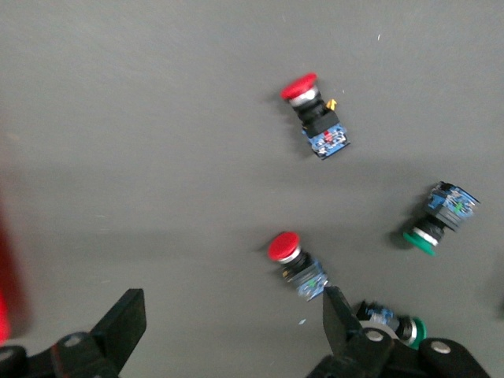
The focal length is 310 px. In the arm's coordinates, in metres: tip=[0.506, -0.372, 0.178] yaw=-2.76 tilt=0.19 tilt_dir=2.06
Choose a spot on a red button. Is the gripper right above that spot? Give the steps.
Red button: pixel (286, 243)
Spot straight below the gripper: (241, 202)
Error right in the image ≈ 0.047 m
Error up in the image ≈ -0.038 m
Image right, in the arm's axes = (cos(yaw), sin(yaw)) = (cos(-2.76), sin(-2.76)) = (-0.928, -0.372)
Image up, in the arm's axes = (-sin(yaw), cos(yaw)) = (0.372, -0.928)
Move = error right · image right + error up · image up = 0.047 · (-0.928, -0.372) + (-0.038) · (0.372, -0.928) = (-0.058, 0.018) m
New position = tip + move = (0.506, -0.372) + (-0.058, 0.018) = (0.448, -0.354) m
Length of the move = √((-0.058)² + 0.018²) = 0.061 m
Lined up (within 0.02 m)? 0.061 ≥ 0.02, so no
